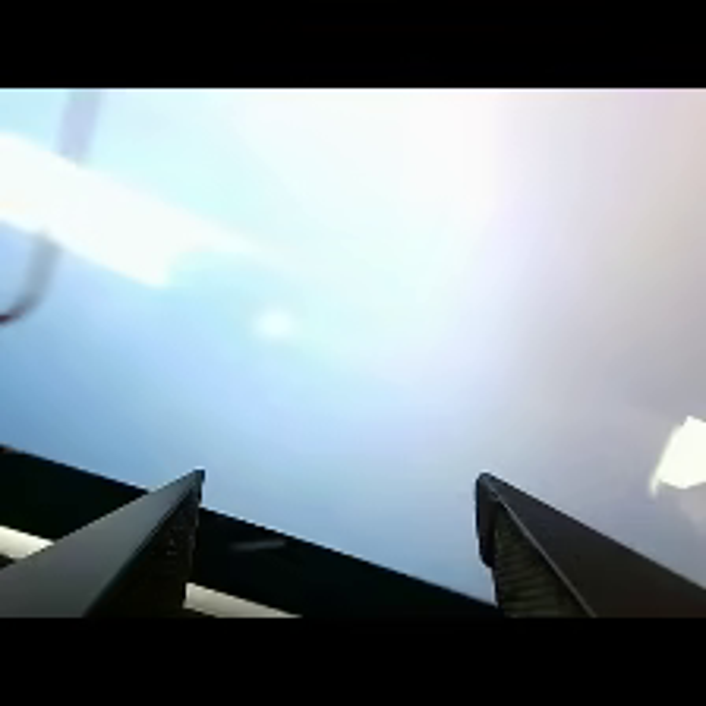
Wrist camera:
Operator: I'd like to know the distance between the surface at (250, 499) and the surface at (534, 159). (Unit: centimetres) A rough figure will do. Number only.
Robot: 20
Operator: Checking: how far is the surface at (162, 237) from my camera right now (centimetres)? A rough figure will do. Number only.
Robot: 32
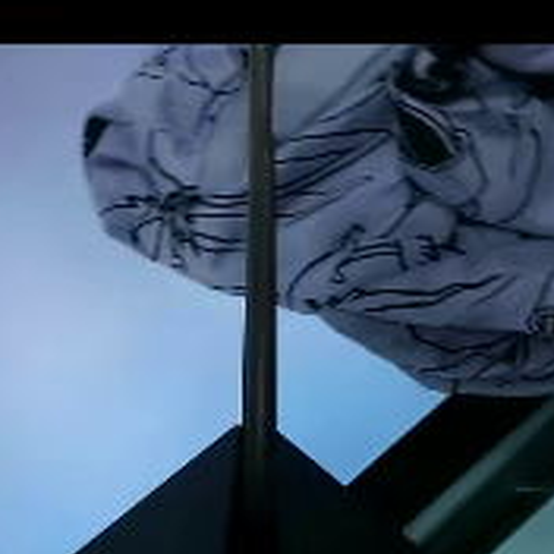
Operator: I'd like to know the distance between the surface at (357, 162) and the surface at (140, 476). (Unit: centimetres) A rough figure will do. Number only.
Robot: 21
Operator: Checking: how far is the surface at (357, 162) from my camera right now (centimetres)? A rough figure will do. Number only.
Robot: 42
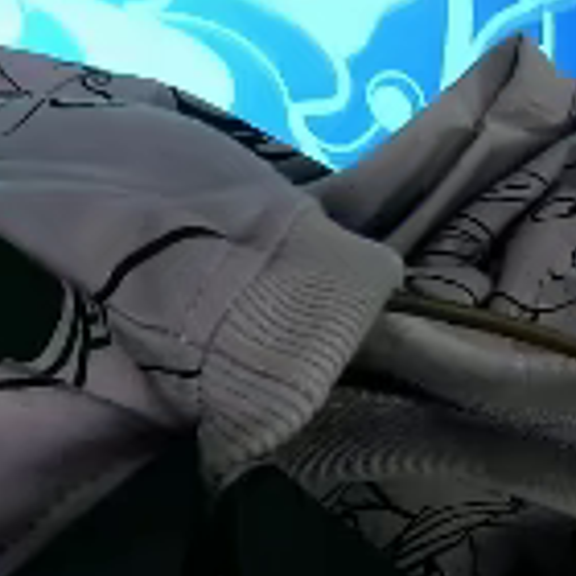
Operator: I'd like to know the distance between the surface at (216, 80) and the surface at (294, 72). (Unit: centimetres) A rough figure will do. Number only.
Robot: 4
Operator: Checking: how far is the surface at (232, 10) from my camera right now (centimetres)? A rough figure will do. Number only.
Robot: 50
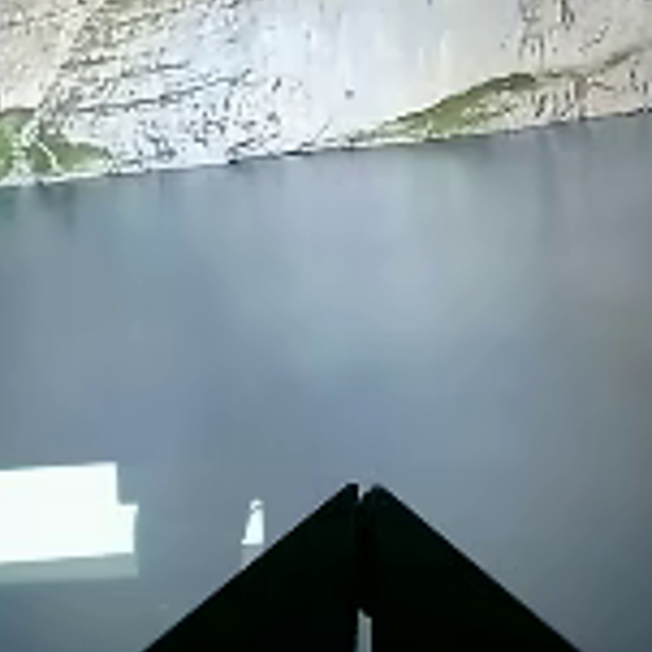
Operator: I'd like to know the distance between the surface at (170, 537) and the surface at (520, 490). (Unit: centimetres) A rough figure will do. Number only.
Robot: 14
Operator: Checking: how far is the surface at (248, 533) from my camera right now (centimetres)? A rough figure will do. Number only.
Robot: 39
